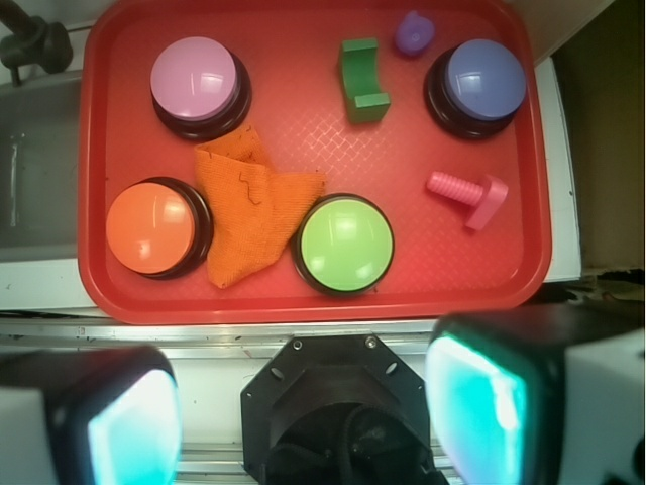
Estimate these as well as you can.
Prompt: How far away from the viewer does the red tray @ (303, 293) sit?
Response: about 29.0 cm

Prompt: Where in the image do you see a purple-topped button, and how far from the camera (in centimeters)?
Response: (476, 87), 26.6 cm

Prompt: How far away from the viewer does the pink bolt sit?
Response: about 27.7 cm

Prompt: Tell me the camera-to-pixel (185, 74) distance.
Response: about 26.6 cm

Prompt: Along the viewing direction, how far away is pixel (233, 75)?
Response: about 26.8 cm

